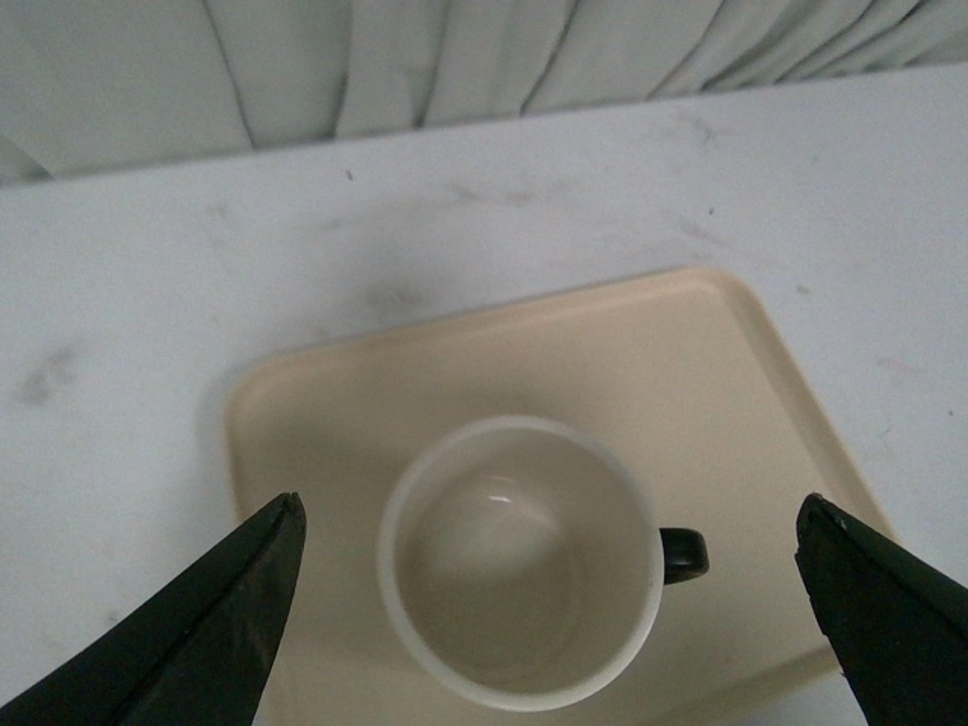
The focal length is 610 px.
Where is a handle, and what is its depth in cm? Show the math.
Pixel: (684, 545)
Endpoints: (682, 528), (687, 579)
Apparent span = sqrt((687 - 682)^2 + (579 - 528)^2) = 51 px
True span ≈ 1.8 cm
Distance from the camera = focal length * true span / apparent span = 610 * 1.8 / 51 = 21.5 cm
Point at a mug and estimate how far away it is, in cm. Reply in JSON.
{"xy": [525, 558], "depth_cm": 27.3}
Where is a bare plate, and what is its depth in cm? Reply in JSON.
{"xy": [670, 366], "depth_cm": 33.3}
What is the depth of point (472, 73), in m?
0.352
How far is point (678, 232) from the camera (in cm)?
38.2
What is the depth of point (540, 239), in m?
0.364
